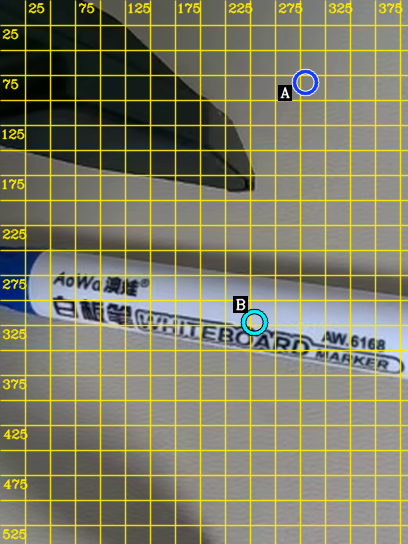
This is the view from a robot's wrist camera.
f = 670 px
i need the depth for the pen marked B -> approximately 12.0cm
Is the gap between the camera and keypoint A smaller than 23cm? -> yes
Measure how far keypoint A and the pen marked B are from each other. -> approximately 5.1cm
